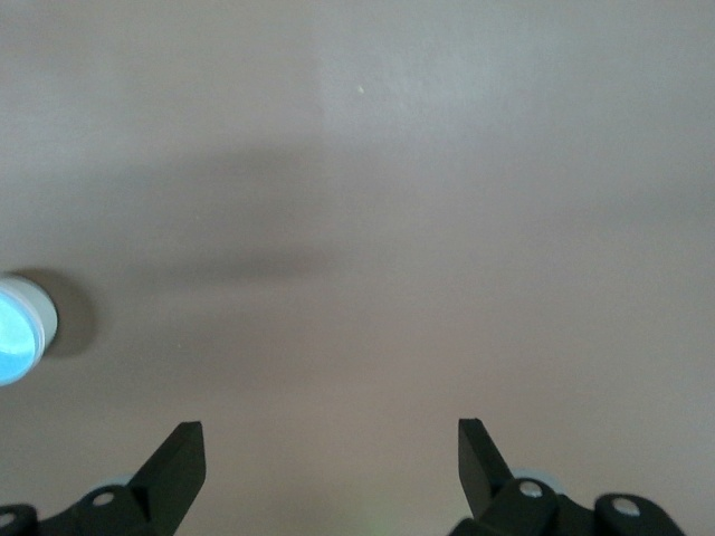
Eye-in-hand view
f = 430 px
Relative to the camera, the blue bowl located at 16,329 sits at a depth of 18.8 inches.
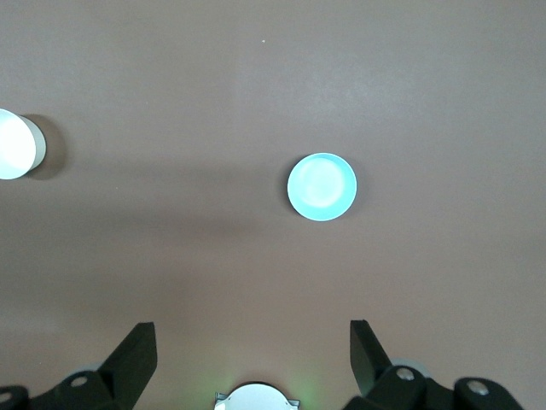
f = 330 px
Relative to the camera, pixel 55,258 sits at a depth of 26.0 inches.
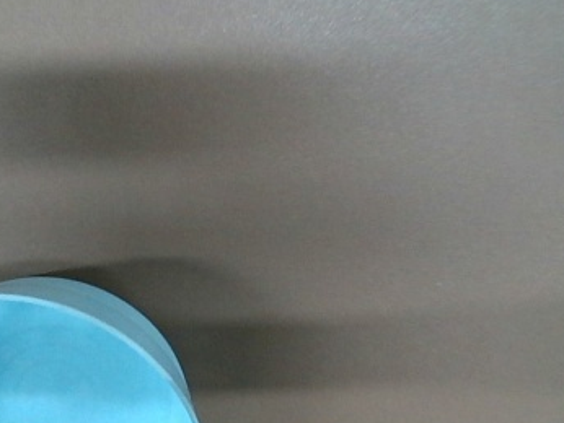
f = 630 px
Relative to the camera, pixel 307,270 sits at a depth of 8.8 inches.
